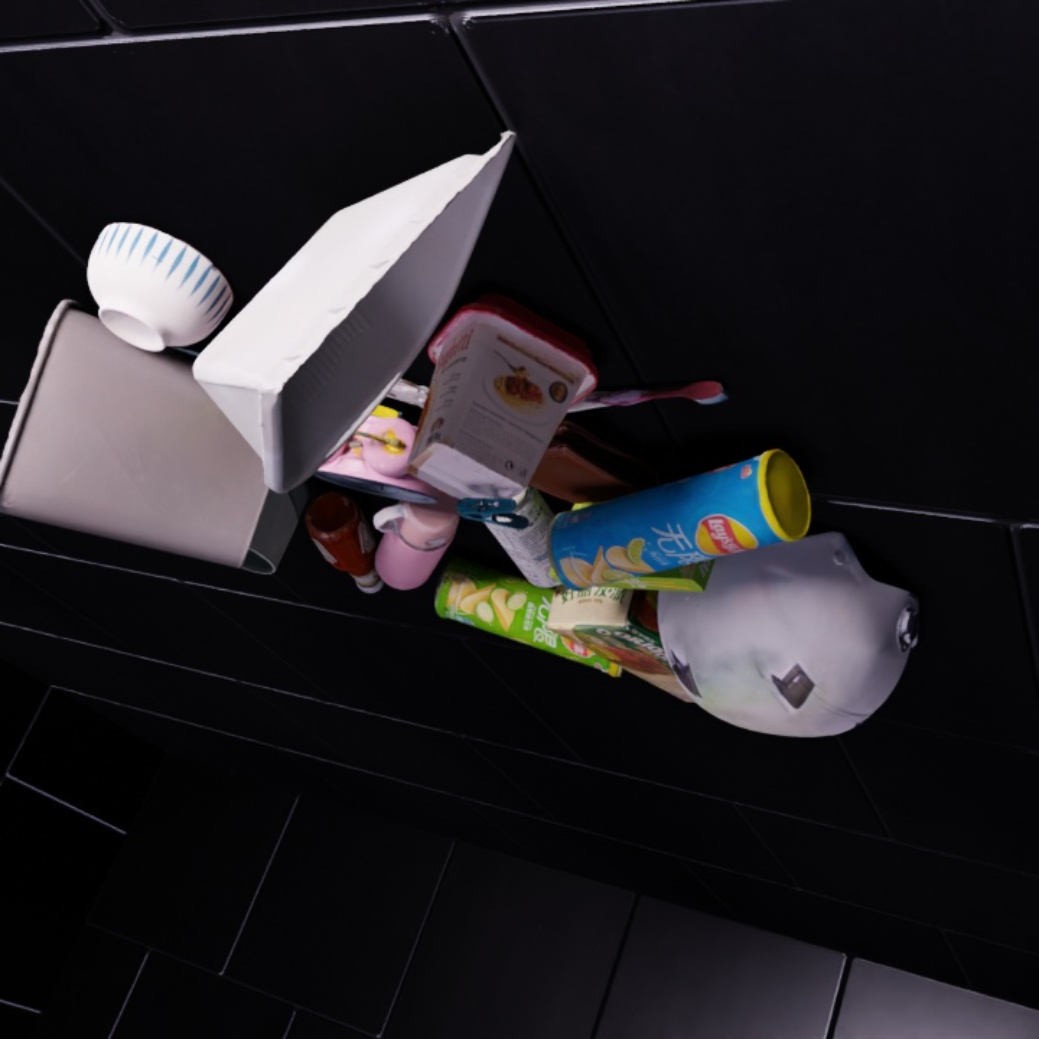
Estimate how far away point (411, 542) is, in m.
1.32
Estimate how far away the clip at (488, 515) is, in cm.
97.1
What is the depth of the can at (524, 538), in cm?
125.1
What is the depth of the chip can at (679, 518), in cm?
105.9
